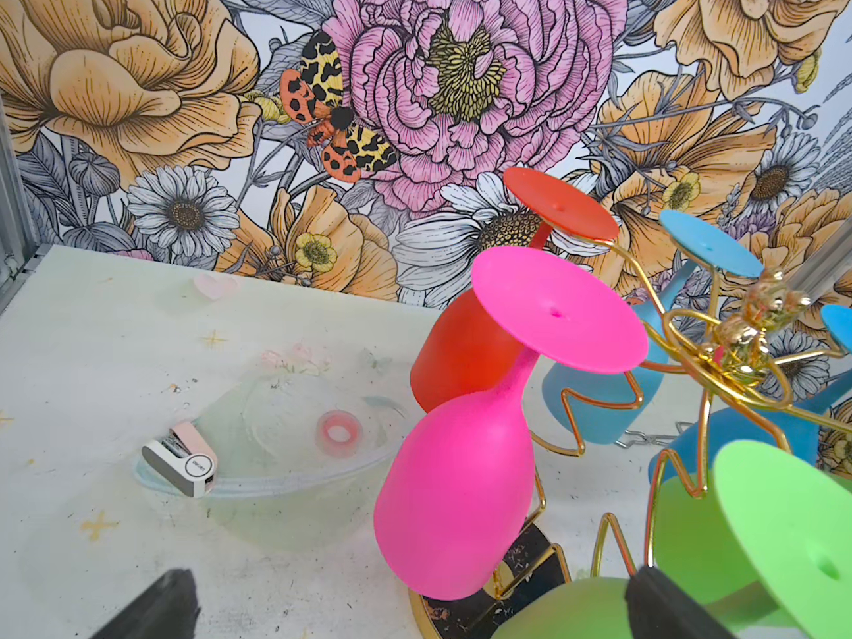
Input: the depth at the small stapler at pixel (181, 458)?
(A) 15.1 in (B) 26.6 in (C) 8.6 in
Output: (A) 15.1 in
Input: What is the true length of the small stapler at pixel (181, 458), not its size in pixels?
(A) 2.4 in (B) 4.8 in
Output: (A) 2.4 in
